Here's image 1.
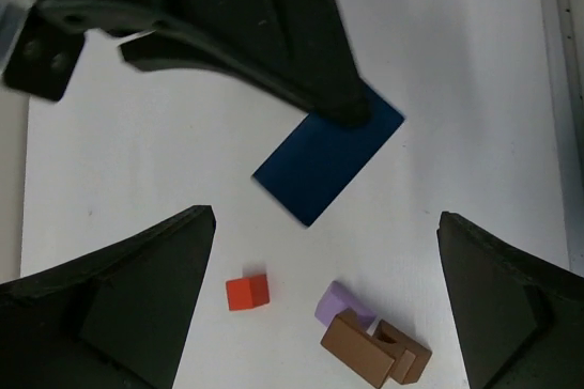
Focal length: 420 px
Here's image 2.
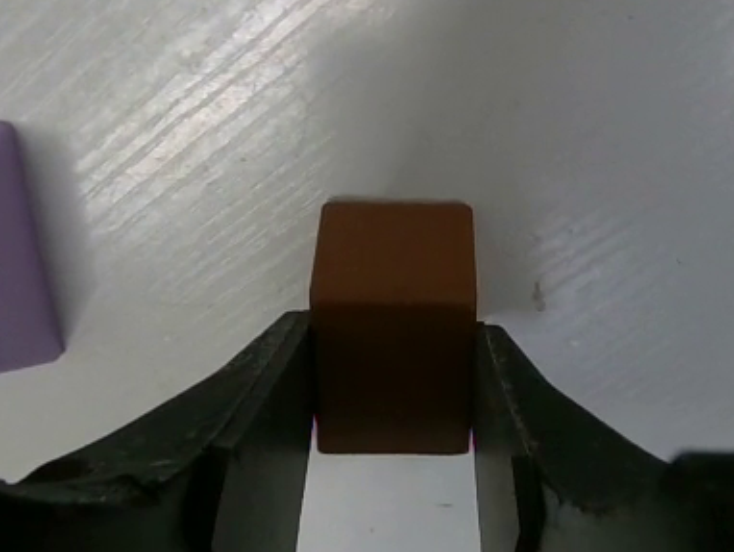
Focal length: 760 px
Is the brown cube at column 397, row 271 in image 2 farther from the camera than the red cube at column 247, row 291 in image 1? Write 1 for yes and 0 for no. 0
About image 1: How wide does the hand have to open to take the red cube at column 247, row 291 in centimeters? 3.9 centimetres
